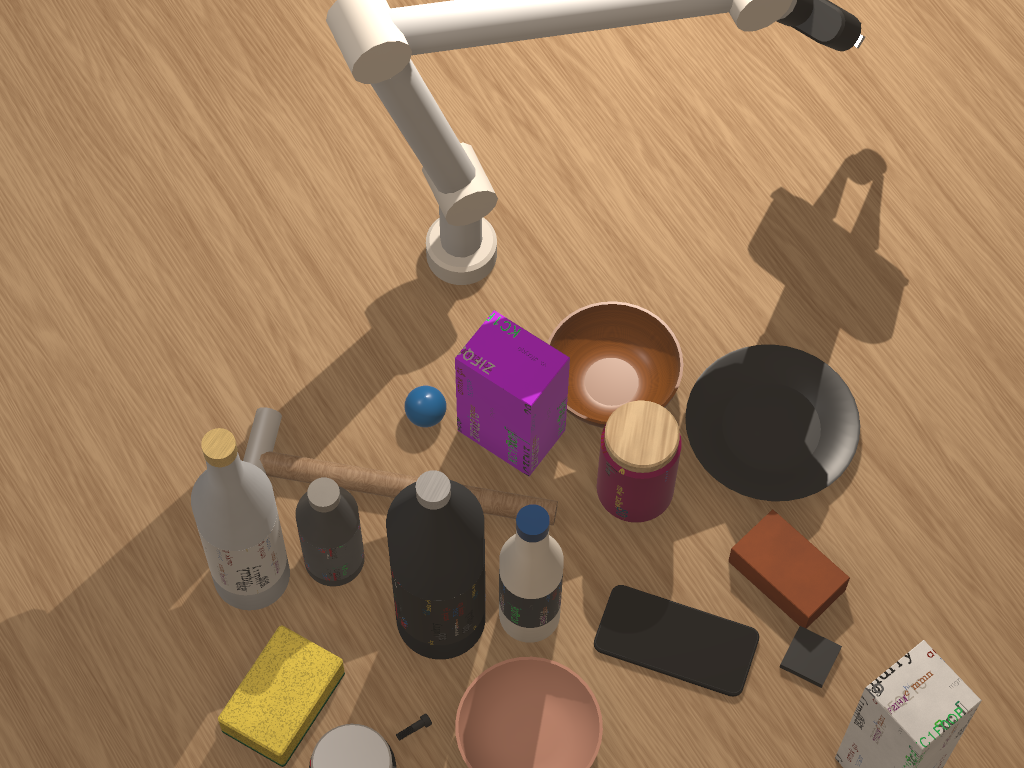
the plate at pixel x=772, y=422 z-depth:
7.6 feet.
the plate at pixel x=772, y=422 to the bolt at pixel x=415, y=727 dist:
1.6 feet.
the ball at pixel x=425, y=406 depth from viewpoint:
7.5 feet.
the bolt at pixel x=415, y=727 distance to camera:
7.1 feet.
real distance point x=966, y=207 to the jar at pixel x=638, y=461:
1.8 feet.
